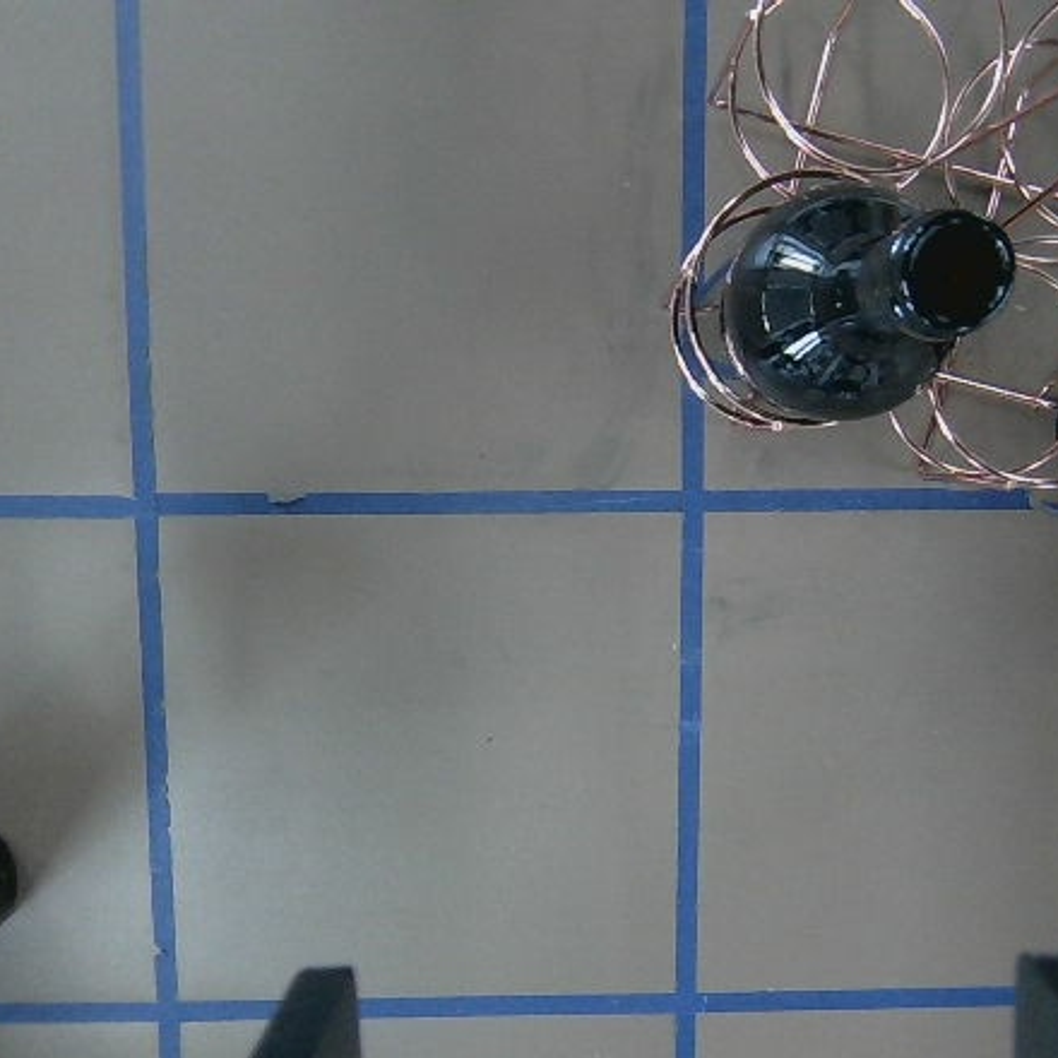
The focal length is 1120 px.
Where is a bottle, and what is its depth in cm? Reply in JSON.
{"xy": [850, 294], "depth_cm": 30.9}
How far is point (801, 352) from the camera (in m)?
0.330
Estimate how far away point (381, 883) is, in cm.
52.2
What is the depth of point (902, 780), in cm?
52.2
